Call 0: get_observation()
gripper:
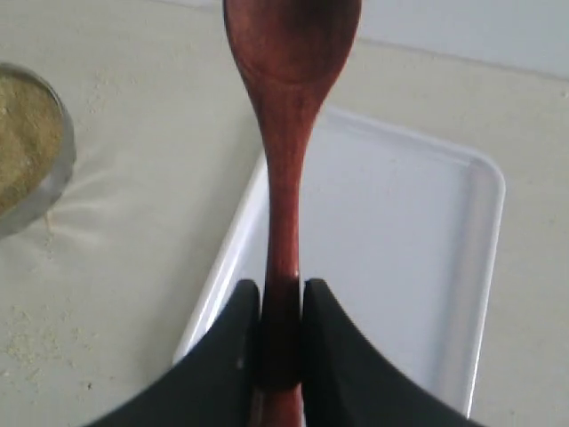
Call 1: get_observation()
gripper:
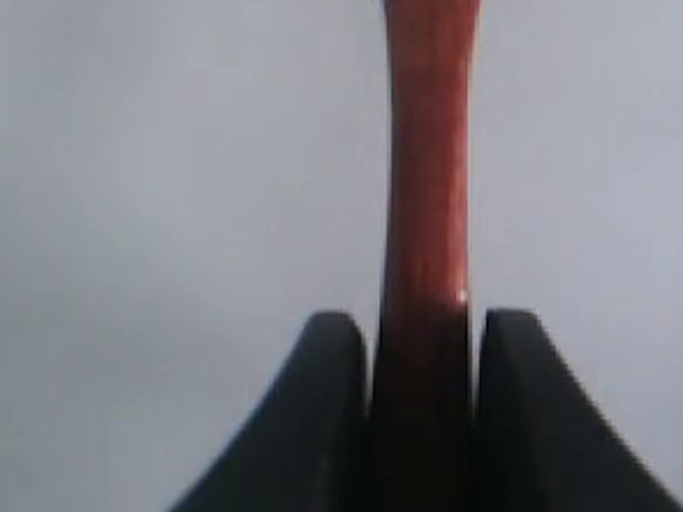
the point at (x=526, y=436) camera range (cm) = 9
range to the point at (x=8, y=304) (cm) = 15
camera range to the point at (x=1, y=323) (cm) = 15
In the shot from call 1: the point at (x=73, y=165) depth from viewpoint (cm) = 15
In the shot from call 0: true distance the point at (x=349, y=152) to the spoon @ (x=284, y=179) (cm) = 27
